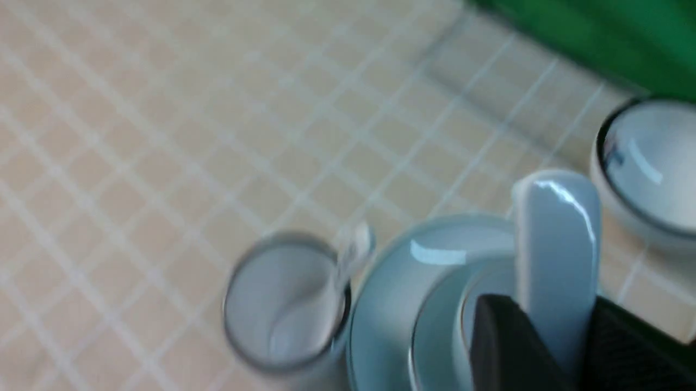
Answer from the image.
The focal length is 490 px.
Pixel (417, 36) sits 50 centimetres from the camera.
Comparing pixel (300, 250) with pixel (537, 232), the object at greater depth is pixel (300, 250).
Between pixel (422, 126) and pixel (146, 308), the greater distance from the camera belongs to pixel (422, 126).
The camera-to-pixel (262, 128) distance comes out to 45 centimetres.
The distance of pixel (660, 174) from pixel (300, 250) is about 29 centimetres.
